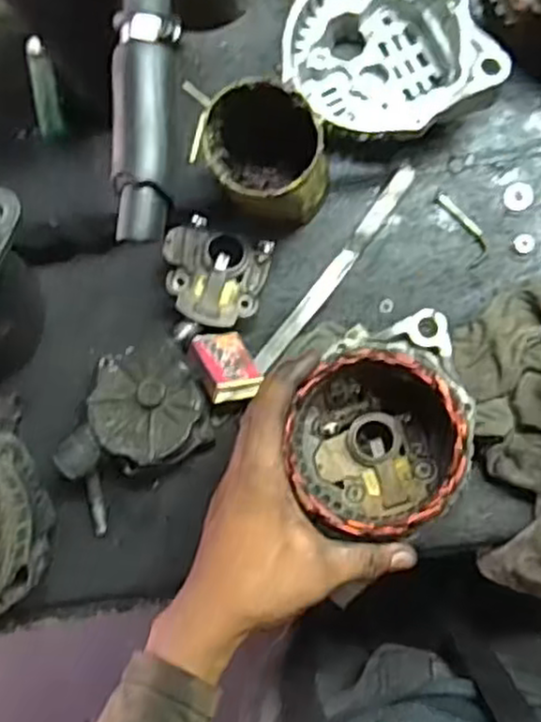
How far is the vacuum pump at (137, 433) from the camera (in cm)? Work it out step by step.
Edges: (64, 478), (191, 367)
Actual size ≈ 12.3 cm
Size in pixels = √((191 − 64)² + (478 − 367)²) = 169 px
Focal length ≈ 730 px
Distance from the camera = focal length × actual size ÷ size in pixels = 730 × 12.3 ÷ 169 = 53.1 cm
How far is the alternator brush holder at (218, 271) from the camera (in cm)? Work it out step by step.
Edges: (161, 249), (264, 285)
Actual size ≈ 8.2 cm
Size in pixels = √((264 − 161)² + (285 − 249)²) = 109 px
Distance from the camera = focal length × actual size ÷ size in pixels = 730 × 8.2 ÷ 109 = 54.9 cm
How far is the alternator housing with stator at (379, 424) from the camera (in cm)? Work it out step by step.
Edges: (399, 321), (399, 540)
Actual size ≈ 14.2 cm
Size in pixels = 540 − 321 = 219 px
Distance from the camera = focal length × actual size ÷ size in pixels = 730 × 14.2 ÷ 219 = 47.3 cm
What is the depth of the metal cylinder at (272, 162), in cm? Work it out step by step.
Edges: (267, 80), (267, 221)
Actual size ≈ 9.7 cm
Size in pixels = 221 − 80 = 141 px
Distance from the camera = focal length × actual size ÷ size in pixels = 730 × 9.7 ÷ 141 = 50.2 cm
